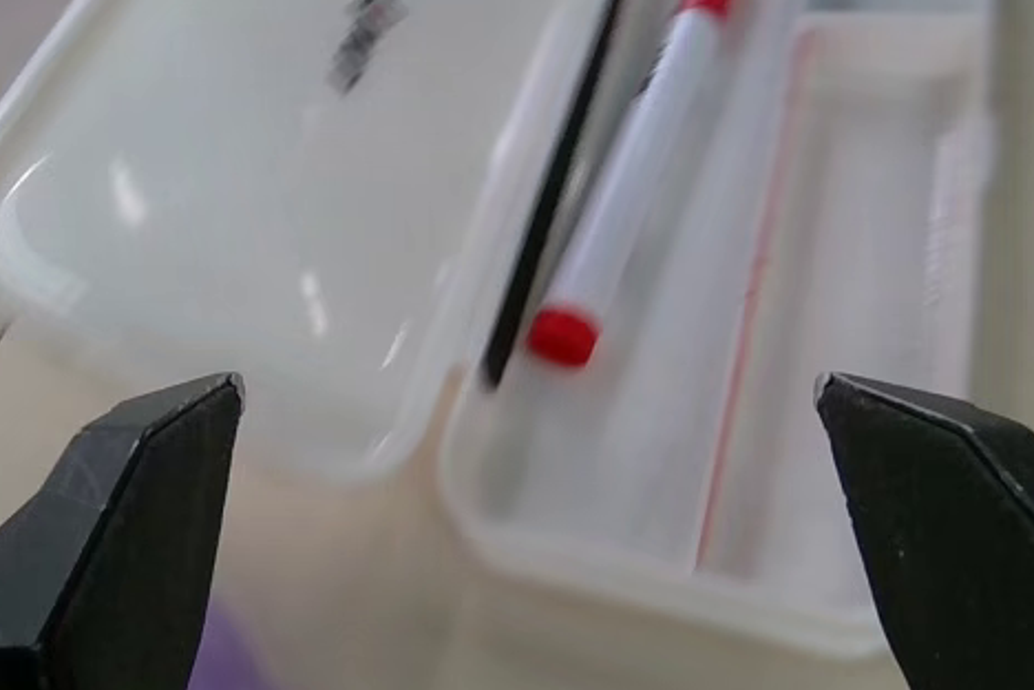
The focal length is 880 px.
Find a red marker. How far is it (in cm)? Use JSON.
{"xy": [566, 326], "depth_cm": 17.7}
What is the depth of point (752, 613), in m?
0.148
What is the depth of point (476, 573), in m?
0.163
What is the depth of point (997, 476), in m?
0.072
